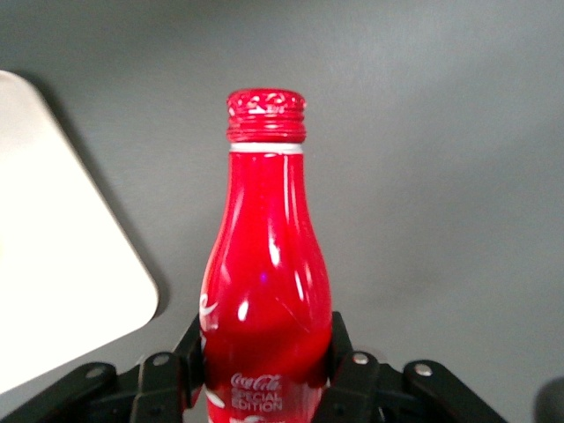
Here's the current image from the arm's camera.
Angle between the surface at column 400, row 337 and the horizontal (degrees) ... 0 deg
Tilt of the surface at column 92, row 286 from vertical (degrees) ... 90 deg
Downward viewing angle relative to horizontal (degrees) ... 80 deg
